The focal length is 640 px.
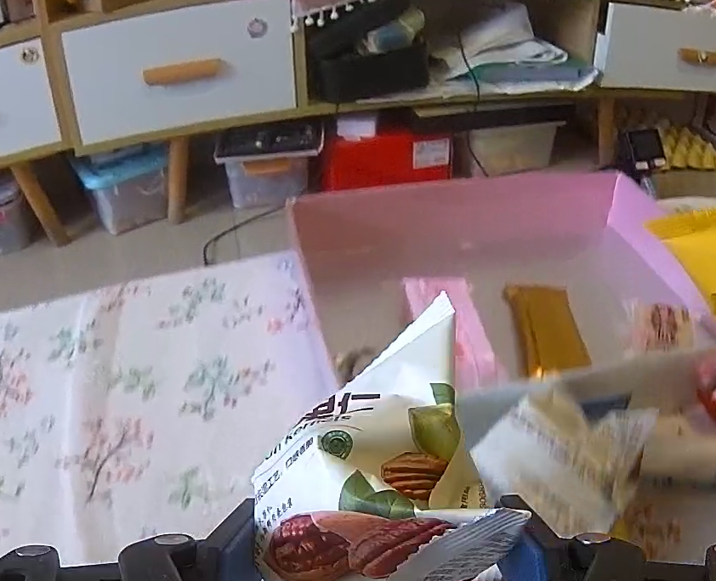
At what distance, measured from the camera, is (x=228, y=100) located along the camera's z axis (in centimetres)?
100.0

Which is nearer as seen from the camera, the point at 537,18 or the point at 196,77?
the point at 196,77

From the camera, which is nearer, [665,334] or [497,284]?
[665,334]

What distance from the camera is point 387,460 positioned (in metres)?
0.123

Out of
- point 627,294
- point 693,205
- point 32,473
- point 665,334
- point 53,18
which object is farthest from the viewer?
point 53,18

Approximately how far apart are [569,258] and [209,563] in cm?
38.5

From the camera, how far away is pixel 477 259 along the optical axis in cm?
43.2

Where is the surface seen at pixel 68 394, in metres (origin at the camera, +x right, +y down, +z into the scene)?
(-0.169, 0.057, 0.340)

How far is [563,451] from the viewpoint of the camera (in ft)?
0.681

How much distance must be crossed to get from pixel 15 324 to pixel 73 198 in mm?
802

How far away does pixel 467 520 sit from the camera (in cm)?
10.6

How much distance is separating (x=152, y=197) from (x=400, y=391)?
1.066 metres

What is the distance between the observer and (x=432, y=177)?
117.9 cm

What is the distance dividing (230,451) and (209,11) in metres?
0.807

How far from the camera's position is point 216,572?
9.7 cm

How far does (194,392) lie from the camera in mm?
341

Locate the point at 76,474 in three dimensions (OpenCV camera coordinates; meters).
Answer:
(-0.146, 0.091, 0.294)

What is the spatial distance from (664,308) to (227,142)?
2.881ft

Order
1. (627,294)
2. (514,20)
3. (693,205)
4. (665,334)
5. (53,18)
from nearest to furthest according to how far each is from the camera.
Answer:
(665,334)
(627,294)
(693,205)
(53,18)
(514,20)

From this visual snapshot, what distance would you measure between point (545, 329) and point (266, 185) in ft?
2.821

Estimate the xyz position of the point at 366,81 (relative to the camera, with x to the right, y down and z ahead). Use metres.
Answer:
(0.013, -0.352, 1.031)

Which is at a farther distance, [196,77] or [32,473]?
[196,77]

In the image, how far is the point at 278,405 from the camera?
1.085ft
